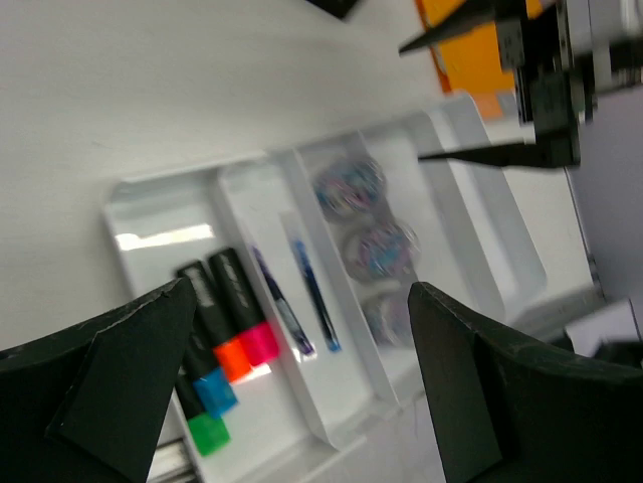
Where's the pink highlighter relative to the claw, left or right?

Left.

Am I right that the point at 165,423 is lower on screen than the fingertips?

Yep.

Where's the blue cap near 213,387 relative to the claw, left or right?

Left.

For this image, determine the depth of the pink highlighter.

Approximately 335 mm.

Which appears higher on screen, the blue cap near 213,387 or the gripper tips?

The gripper tips.

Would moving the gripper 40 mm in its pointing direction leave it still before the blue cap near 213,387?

Nope.

